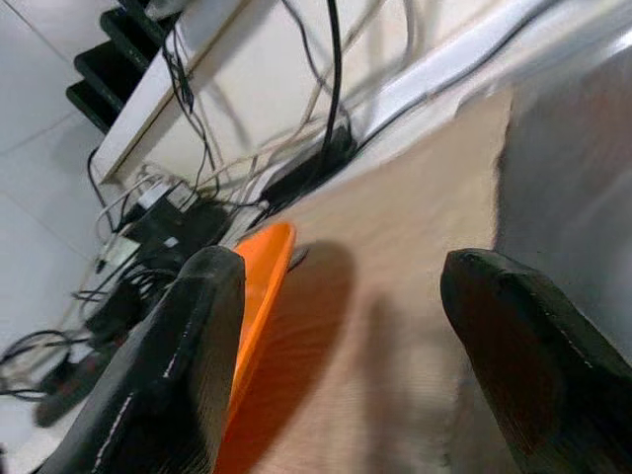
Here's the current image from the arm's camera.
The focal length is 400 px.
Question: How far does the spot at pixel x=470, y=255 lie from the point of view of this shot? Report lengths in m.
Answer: 0.092m

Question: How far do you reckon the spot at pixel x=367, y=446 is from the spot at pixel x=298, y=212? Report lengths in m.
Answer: 0.294m

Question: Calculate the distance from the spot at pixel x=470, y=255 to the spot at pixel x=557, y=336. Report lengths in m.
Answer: 0.031m

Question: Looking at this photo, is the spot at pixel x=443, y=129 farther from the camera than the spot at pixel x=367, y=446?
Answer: yes

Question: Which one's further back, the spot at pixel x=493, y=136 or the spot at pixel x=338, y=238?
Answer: the spot at pixel x=338, y=238

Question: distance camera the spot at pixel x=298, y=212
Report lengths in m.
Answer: 0.416m

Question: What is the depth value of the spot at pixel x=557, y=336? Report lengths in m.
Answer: 0.064m

